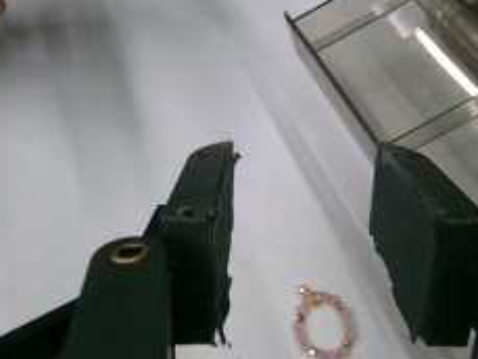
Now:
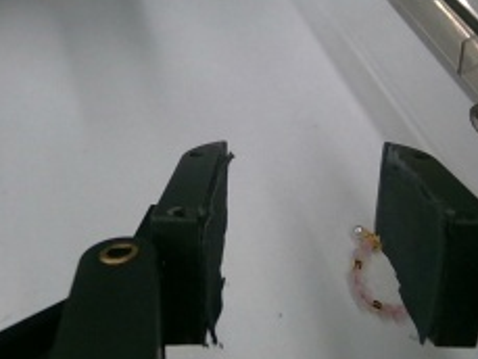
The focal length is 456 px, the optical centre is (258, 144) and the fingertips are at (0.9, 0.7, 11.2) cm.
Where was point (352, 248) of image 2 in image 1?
[296, 304]
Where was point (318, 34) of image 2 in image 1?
[275, 120]
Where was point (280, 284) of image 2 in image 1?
[240, 333]
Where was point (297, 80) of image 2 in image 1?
[258, 160]
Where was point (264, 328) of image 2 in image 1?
out of view
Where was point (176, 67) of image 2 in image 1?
[159, 144]
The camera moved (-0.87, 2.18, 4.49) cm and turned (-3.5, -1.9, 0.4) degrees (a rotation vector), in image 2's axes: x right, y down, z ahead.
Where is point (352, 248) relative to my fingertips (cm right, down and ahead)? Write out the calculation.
Match in image 1: (296, 304)
Lens distortion: small
Without the rotation = (296, 304) rotated by (3.5, 1.9, -0.4) degrees = (311, 273)
Shift in x = 311 - 352 = -41 px
Pixels from centre = 311 - 258 = 53 px
Depth = (focal length × move right - pixels from centre × move ahead) / shift = (456 × (-0.87) - 53 × 4.49) / (-41) = (-396.72 - 237.97) / (-41) = -634.69 / (-41) = 15.5 cm
Right of the camera = (x - centre x) × depth / focal length = (352 - 258) × 15.5 / 456 = 3.2 cm
Down from the camera = (y - centre y) × depth / focal length = (248 - 144) × 15.5 / 456 = 3.5 cm
Offset = (right, down, depth) - fingertips = (3.2, 3.5, 15.5) - (0.9, 0.7, 11.2) = (2.3, 2.8, 4.3) cm
If I closed now, would that point be between the fingertips? no
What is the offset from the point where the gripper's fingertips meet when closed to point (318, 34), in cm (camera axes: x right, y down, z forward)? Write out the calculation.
Match in image 1: (275, 120)
Lens distortion: small
Without the rotation = (275, 120) rotated by (3.5, 1.9, -0.4) degrees = (290, 92)
Shift in y = 92 - 34 = 58 px
Pixels from centre = 92 - 144 = -52 px
Depth = (focal length × move down - pixels from centre × move ahead) / shift = (456 × 2.18 - (-52) × 4.49) / 58 = (994.08 - (-233.48)) / 58 = 1227.56 / 58 = 21.2 cm
Right of the camera = (x - centre x) × depth / focal length = (318 - 258) × 21.2 / 456 = 2.8 cm
Down from the camera = (y - centre y) × depth / focal length = (34 - 144) × 21.2 / 456 = -5.1 cm
Offset = (right, down, depth) - fingertips = (2.8, -5.1, 21.2) - (0.9, 0.7, 11.2) = (1.9, -5.8, 10.0) cm
If I closed now, would that point be between the fingertips? no
